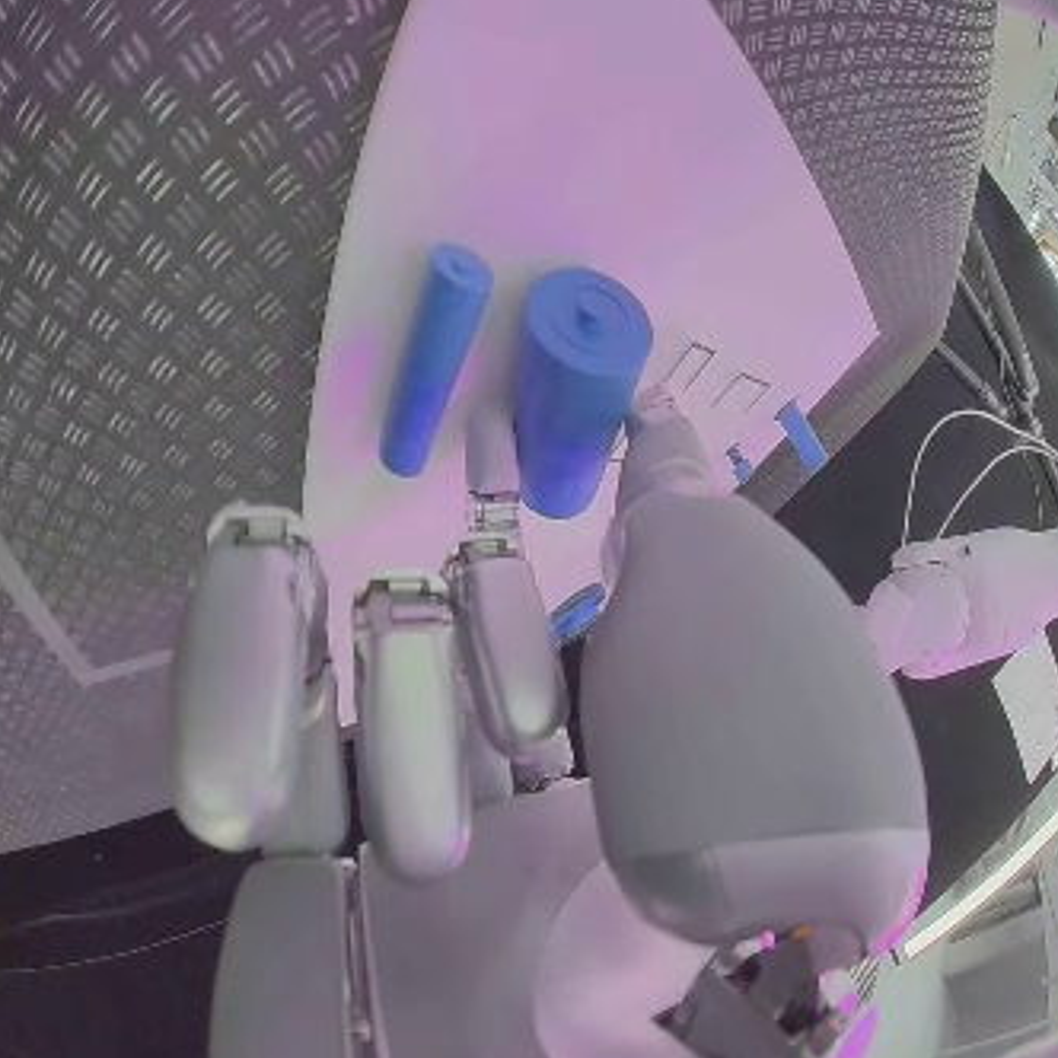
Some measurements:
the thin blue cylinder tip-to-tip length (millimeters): 50
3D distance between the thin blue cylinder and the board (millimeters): 66
